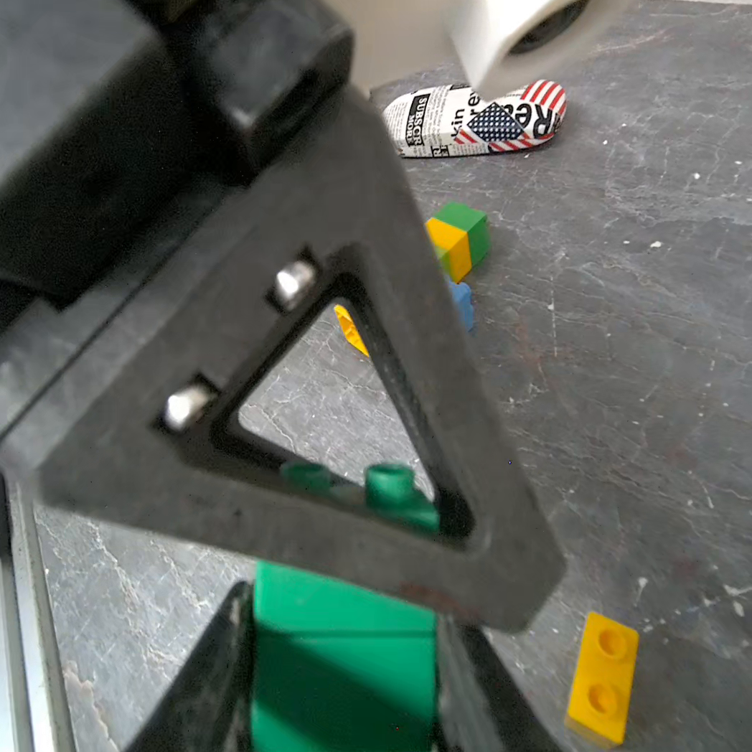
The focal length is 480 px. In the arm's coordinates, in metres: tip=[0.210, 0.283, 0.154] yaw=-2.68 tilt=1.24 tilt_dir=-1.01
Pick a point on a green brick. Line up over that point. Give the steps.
Green brick: at (341, 679)
Going straight down, the gripper lands at: (352, 602)
Error right in the image ~ 0.003 m
Error up in the image ~ -0.015 m
Image right, in the arm's axes = (cos(yaw), sin(yaw)) = (cos(-2.68), sin(-2.68)) = (-0.895, -0.445)
Image up, in the arm's axes = (-sin(yaw), cos(yaw)) = (0.445, -0.895)
Move = error right * image right + error up * image up = 0.003 * (-0.895, -0.445) + (-0.015) * (0.445, -0.895) = (-0.009, 0.012) m
Target = tip + move = (0.210, 0.283) + (-0.009, 0.012) = (0.201, 0.295) m
Length of the move = sqrt((-0.009)**2 + 0.012**2) = 0.015 m
Lined up before moving (within 0.02 m)? 0.015 < 0.02, so yes
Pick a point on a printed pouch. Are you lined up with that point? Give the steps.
Printed pouch: at (481, 119)
Going straight down, the gripper lands at: (352, 602)
Error right in the image ~ 0.078 m
Error up in the image ~ 0.355 m
Image right, in the arm's axes = (cos(yaw), sin(yaw)) = (cos(-2.68), sin(-2.68)) = (-0.895, -0.445)
Image up, in the arm's axes = (-sin(yaw), cos(yaw)) = (0.445, -0.895)
Move = error right * image right + error up * image up = 0.078 * (-0.895, -0.445) + 0.355 * (0.445, -0.895) = (0.088, -0.352) m
Target = tip + move = (0.210, 0.283) + (0.088, -0.352) = (0.298, -0.069) m
Length of the move = sqrt(0.088**2 + (-0.352)**2) = 0.363 m
Lined up (within 0.02 m)? 0.363 >= 0.02, so no
